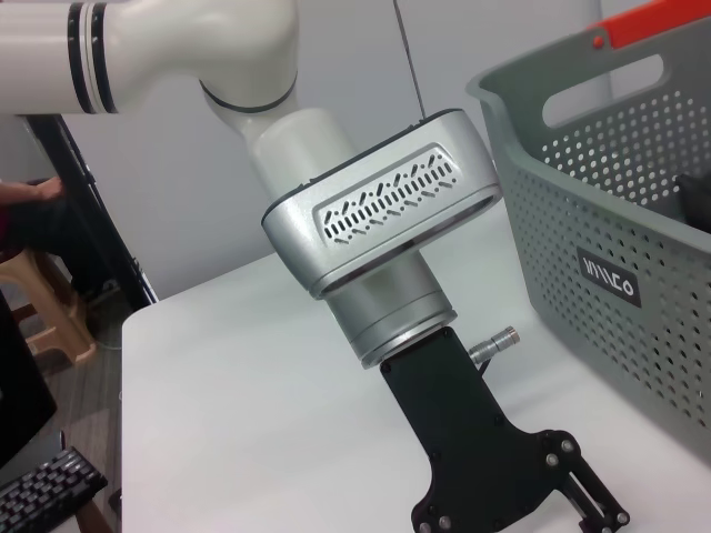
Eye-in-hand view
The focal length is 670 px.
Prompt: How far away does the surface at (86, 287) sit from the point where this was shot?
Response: About 249.2 centimetres.

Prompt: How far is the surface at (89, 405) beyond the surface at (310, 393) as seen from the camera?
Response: About 147.5 centimetres.

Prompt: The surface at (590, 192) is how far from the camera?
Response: About 36.6 centimetres.

